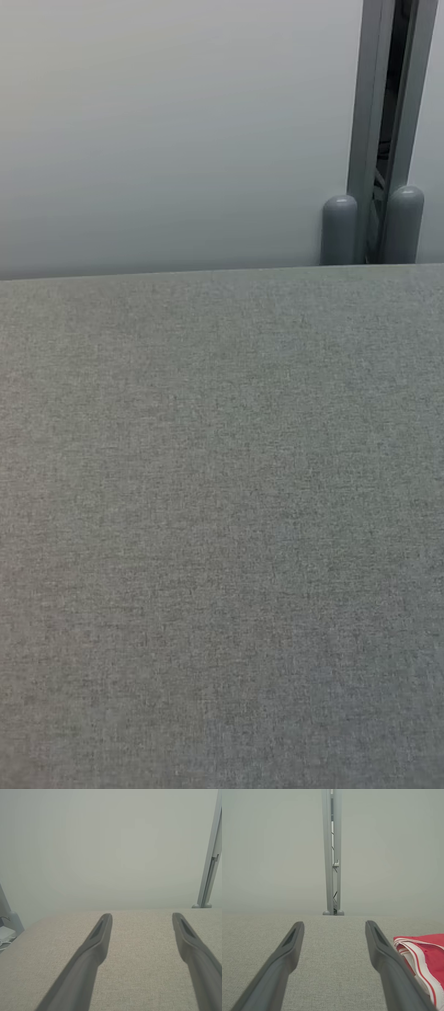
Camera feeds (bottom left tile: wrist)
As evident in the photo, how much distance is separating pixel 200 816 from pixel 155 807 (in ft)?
0.64

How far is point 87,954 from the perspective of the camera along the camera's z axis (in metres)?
0.08

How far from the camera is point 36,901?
2.717 feet

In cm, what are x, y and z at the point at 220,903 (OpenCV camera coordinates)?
(60.7, 1.5, 73.2)

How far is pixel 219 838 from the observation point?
0.61 meters

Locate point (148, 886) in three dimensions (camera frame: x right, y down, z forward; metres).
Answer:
(0.184, -0.071, 0.733)

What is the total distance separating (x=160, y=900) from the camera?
759 mm

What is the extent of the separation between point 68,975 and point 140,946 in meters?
0.28

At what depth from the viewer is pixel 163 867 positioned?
27.02 inches

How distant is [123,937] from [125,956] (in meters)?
0.06

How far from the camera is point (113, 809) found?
2.029ft

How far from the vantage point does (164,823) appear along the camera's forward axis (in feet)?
2.01

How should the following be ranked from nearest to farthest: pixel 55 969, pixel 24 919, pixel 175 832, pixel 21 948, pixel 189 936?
pixel 189 936, pixel 55 969, pixel 21 948, pixel 175 832, pixel 24 919

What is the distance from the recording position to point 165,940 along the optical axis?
1.080ft

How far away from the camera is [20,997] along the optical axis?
26.9 centimetres

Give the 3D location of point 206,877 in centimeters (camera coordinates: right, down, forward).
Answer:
(47.7, -11.5, 68.4)

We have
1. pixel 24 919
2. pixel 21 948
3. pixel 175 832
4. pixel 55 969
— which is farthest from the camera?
pixel 24 919

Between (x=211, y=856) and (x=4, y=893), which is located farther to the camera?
(x=4, y=893)

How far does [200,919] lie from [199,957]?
0.40 metres

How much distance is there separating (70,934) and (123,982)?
8.17 inches

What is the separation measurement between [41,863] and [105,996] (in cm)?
65.6

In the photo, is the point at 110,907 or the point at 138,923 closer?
the point at 138,923

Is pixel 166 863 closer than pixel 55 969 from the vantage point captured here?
No
